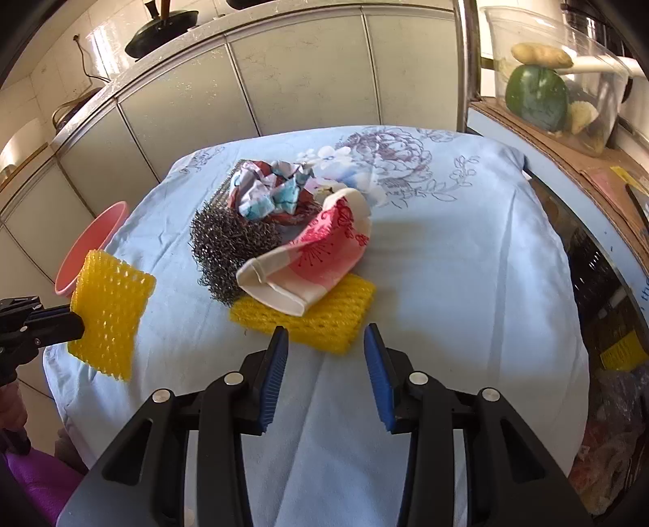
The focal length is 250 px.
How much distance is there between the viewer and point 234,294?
15.2 centimetres

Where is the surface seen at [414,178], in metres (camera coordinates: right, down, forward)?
(0.086, -0.086, 0.219)

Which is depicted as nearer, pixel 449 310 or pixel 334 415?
pixel 334 415

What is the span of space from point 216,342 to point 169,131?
771 millimetres

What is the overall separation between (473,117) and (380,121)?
0.522m

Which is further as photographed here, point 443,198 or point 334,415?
point 443,198

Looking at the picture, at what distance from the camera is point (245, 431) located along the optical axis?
0.063 m

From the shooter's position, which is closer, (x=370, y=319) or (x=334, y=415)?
(x=334, y=415)

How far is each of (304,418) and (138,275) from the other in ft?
0.427

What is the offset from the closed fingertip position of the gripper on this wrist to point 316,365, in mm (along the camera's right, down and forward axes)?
(-6, 19, 3)

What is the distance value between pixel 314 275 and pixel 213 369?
91 mm

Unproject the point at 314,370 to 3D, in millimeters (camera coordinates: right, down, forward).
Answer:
(-6, 58, 131)

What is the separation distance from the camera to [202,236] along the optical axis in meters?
0.148

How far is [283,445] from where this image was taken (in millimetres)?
106

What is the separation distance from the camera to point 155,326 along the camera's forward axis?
6.67 inches

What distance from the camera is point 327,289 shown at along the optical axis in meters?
0.136

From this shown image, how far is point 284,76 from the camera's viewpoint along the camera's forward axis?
56.1cm

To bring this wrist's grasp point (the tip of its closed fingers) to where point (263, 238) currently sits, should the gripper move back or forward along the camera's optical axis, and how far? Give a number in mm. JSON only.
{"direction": "forward", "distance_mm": 33}

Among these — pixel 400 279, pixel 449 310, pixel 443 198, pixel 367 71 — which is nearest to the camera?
pixel 449 310

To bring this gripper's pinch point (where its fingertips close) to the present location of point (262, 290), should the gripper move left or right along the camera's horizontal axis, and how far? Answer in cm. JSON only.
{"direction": "left", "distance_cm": 3.8}

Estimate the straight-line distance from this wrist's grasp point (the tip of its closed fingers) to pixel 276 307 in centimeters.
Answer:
3.3

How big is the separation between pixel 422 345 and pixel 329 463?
81 mm

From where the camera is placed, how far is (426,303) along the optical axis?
0.142m

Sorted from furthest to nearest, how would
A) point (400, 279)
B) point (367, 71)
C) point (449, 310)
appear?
point (367, 71) → point (400, 279) → point (449, 310)

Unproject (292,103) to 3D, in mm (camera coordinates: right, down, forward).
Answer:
(-100, -493, 635)

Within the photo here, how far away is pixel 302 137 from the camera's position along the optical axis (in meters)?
0.299

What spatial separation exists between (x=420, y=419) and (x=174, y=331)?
180 mm
